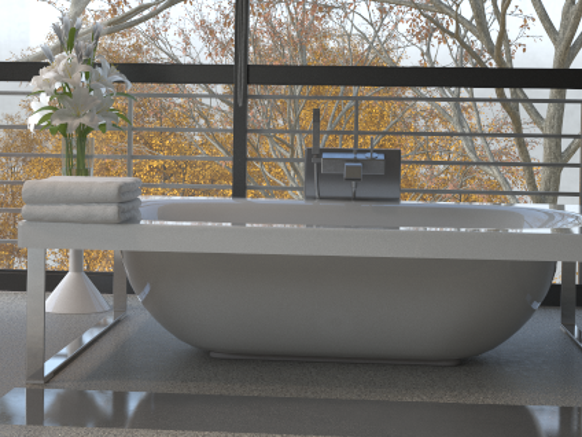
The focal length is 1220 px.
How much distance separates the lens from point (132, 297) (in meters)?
5.64

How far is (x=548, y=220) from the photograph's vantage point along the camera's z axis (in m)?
4.57

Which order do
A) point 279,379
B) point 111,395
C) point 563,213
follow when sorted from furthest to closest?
point 563,213 > point 279,379 > point 111,395

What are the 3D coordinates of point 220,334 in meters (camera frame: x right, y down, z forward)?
(-0.24, 0.39, 4.14)

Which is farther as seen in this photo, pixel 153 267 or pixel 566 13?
pixel 566 13

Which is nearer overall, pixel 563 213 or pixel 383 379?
pixel 383 379

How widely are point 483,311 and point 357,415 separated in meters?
0.73

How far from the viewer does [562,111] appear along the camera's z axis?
19.1 metres

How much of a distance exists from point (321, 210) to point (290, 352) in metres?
0.85

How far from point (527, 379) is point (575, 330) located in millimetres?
917

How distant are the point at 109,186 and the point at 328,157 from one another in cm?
148

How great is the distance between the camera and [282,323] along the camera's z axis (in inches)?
160

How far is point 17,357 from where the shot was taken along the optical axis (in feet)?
13.8

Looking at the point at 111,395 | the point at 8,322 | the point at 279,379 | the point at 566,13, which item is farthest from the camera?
the point at 566,13

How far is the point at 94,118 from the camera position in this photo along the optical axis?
505 cm

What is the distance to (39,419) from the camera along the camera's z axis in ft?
11.1

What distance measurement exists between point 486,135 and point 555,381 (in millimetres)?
5015

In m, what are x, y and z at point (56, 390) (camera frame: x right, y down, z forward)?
(-0.71, 0.52, 3.73)

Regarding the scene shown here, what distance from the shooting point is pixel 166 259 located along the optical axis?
4.01m

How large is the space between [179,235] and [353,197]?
144 centimetres

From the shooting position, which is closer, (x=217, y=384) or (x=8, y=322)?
(x=217, y=384)

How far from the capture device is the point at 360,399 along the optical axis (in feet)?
12.1

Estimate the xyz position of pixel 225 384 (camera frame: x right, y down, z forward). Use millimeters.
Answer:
(-206, 517, 3868)
